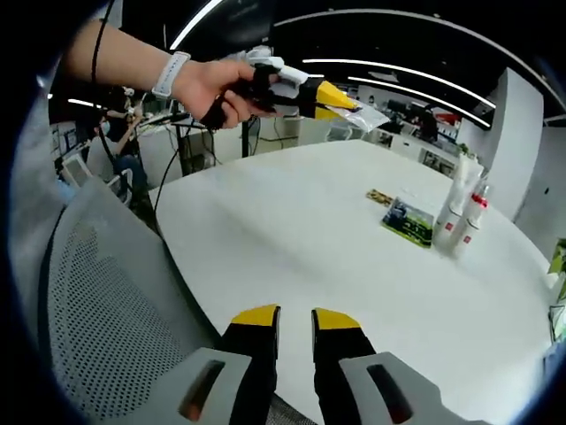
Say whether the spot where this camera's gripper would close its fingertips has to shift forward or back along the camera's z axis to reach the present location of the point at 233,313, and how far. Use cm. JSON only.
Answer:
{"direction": "forward", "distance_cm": 5.2}

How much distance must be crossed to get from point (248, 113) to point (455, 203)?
37.1cm

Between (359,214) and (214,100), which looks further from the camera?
(359,214)

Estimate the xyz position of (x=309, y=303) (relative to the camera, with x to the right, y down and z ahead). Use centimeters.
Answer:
(1.7, 9.4, 20.0)

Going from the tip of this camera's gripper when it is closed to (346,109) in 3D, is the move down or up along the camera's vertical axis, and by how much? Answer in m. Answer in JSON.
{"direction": "up", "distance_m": 0.188}

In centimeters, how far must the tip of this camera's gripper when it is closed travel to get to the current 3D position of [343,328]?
4.8

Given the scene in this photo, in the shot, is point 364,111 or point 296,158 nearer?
point 364,111

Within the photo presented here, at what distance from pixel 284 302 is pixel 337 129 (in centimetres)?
218.4

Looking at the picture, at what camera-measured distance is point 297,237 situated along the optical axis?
28.8 centimetres

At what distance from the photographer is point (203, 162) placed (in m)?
1.88

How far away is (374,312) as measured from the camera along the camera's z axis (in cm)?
19.1

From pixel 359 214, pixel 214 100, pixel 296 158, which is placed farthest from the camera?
pixel 296 158

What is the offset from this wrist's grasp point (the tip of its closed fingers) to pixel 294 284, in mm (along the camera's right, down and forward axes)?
(-11, 21, 92)

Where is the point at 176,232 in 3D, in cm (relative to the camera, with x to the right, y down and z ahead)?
(-20.1, 1.8, 27.1)

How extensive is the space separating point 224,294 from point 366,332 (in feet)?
0.56

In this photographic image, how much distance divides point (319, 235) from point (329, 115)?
0.18 metres

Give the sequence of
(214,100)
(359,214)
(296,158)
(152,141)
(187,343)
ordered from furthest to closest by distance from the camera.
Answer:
(152,141), (296,158), (359,214), (214,100), (187,343)

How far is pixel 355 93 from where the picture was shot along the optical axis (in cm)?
449.8

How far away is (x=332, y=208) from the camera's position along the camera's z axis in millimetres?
364

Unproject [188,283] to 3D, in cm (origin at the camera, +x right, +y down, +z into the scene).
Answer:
(-13.4, 7.8, 20.0)

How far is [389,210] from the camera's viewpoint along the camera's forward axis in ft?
1.23

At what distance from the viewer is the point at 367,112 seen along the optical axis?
0.19 metres

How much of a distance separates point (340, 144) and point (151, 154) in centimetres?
154.6

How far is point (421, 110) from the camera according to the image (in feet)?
10.31

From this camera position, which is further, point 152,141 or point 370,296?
point 152,141

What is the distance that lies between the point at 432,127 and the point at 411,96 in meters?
2.00

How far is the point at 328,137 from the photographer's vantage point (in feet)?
6.71
